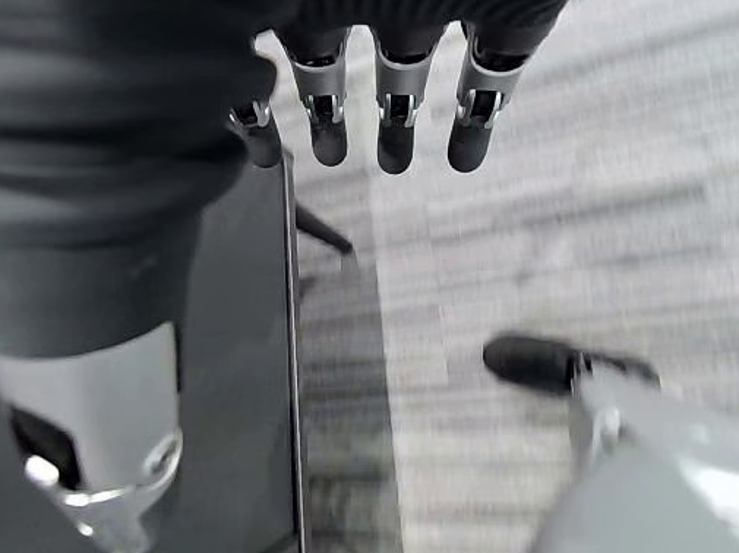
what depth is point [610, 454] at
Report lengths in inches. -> The camera is 8 in from point [610, 454].
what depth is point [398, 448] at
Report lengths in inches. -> The camera is 24 in from point [398, 448].
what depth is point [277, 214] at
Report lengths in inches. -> The camera is 17 in from point [277, 214].
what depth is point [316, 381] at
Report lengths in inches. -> The camera is 26 in from point [316, 381].
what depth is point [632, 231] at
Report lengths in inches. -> The camera is 21 in from point [632, 231].
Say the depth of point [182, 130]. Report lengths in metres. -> The camera is 0.06 m from point [182, 130].
